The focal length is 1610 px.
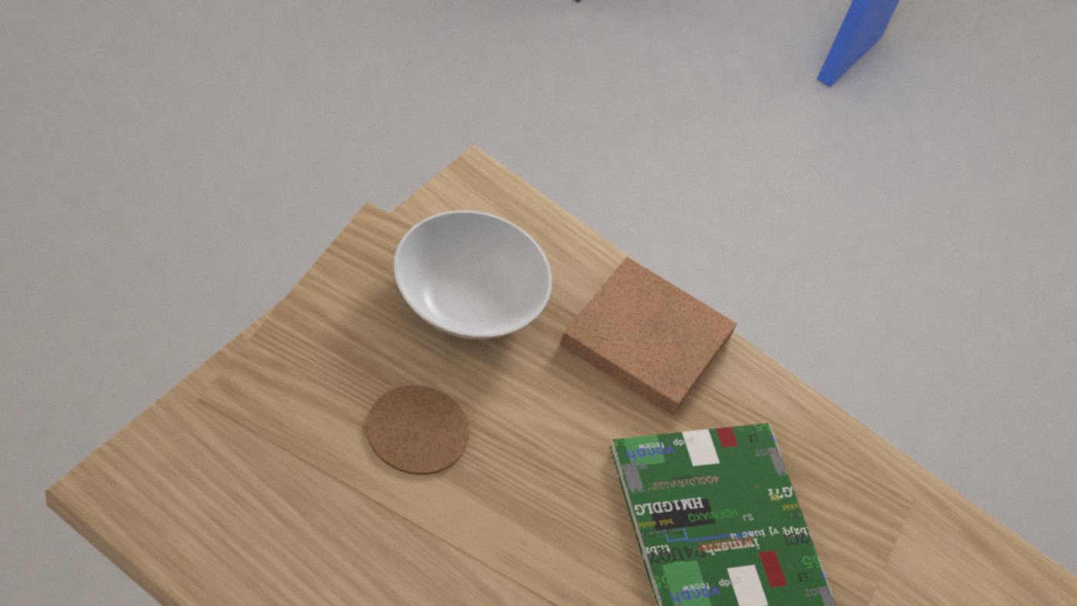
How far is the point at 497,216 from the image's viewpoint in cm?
160.4

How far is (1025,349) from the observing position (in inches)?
113.93

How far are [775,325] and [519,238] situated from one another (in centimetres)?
129.5

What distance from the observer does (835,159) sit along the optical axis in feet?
10.157

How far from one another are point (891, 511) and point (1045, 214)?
1744 mm

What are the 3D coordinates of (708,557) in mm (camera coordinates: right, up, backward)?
(153, -229, -1449)

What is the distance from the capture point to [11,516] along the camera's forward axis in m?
2.331

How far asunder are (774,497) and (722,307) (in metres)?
1.334

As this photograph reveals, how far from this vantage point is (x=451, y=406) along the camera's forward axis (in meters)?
1.506

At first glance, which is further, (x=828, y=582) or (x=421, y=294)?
(x=421, y=294)

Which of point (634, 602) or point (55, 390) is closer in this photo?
point (634, 602)

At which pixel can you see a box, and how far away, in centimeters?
(648,335), 157.8 centimeters

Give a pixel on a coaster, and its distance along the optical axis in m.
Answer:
(418, 430), 1.483 m

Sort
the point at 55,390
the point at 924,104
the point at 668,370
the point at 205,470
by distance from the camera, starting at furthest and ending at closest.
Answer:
the point at 924,104, the point at 55,390, the point at 668,370, the point at 205,470

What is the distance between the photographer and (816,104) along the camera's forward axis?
10.432 ft

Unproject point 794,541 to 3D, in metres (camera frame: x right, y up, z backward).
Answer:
(0.235, -0.218, -1.477)

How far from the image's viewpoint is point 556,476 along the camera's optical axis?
4.876ft

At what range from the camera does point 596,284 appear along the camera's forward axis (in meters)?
1.634

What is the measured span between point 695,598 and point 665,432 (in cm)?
18.2
